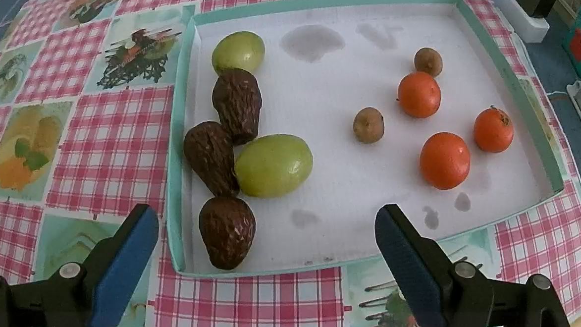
The real width of the pale green round fruit near (275, 164) is roughly 4.9 centimetres.
Along the camera's viewing axis, the pale green round fruit near (275, 164) is 18.4 centimetres out.
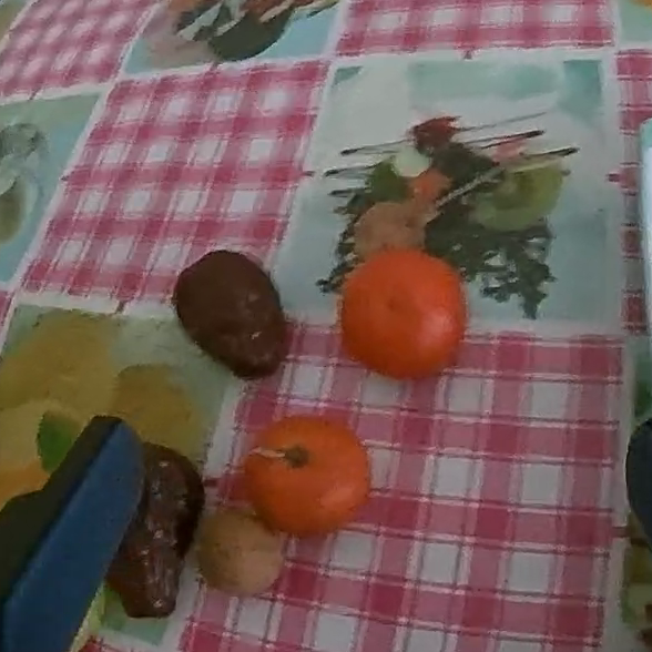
The real width of the orange fruit near (404, 312) is roughly 3.8 centimetres.
Along the camera's viewing axis, the orange fruit near (404, 312) is 19.5 centimetres out.
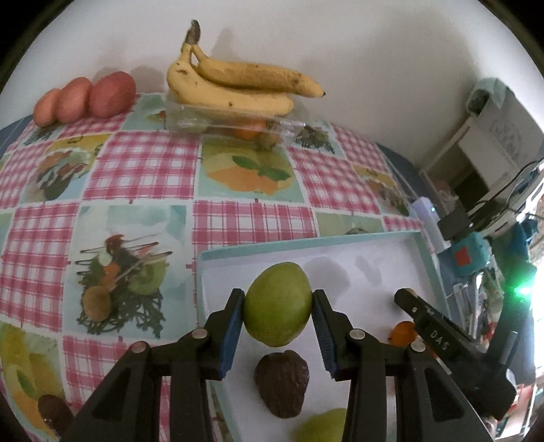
The real width of the green fruit near (278, 298) is roughly 3.7 centimetres.
Along the camera's viewing axis, the dark brown wrinkled avocado near (282, 375) is 11.3 centimetres out.
